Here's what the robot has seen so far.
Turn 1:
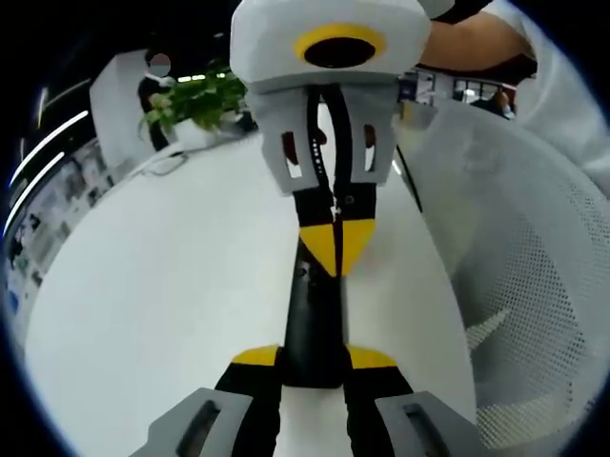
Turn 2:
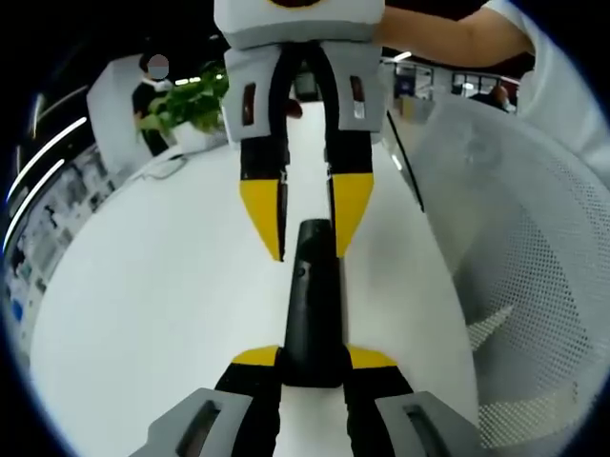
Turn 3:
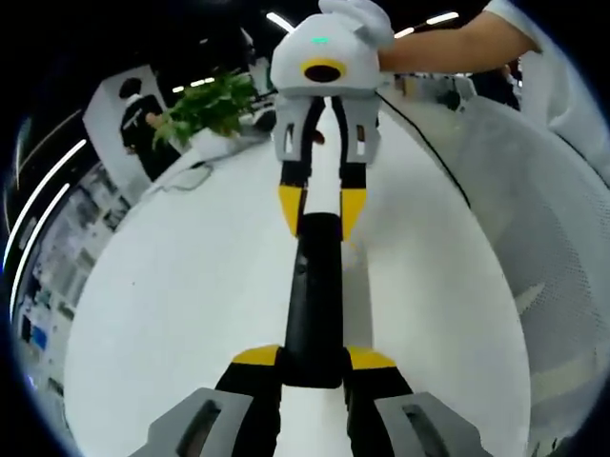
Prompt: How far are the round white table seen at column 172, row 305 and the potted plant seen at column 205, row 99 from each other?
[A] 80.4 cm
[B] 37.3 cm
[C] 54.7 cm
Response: C

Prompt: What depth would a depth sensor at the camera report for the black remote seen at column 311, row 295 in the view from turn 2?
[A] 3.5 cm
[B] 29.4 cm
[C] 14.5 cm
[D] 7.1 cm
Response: C

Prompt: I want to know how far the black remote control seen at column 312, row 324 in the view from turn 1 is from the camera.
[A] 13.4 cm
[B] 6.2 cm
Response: A

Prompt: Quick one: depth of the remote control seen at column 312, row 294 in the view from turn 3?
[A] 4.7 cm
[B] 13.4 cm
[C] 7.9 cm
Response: B

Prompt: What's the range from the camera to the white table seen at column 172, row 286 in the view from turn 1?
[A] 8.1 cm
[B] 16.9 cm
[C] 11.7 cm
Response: B

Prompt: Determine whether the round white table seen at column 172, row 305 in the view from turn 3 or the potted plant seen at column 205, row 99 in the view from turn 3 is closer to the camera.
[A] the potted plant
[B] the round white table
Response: B

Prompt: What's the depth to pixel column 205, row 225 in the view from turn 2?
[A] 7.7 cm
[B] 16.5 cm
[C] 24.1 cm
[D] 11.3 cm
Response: C

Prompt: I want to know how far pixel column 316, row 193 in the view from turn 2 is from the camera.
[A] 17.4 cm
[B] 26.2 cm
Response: B

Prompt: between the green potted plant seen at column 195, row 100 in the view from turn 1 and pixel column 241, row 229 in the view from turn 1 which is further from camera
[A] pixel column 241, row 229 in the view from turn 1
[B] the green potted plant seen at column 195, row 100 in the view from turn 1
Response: B

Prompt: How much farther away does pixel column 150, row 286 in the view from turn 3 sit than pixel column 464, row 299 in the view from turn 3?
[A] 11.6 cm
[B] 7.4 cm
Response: A

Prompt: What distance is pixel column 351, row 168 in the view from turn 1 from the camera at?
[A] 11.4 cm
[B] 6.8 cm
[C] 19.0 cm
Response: A

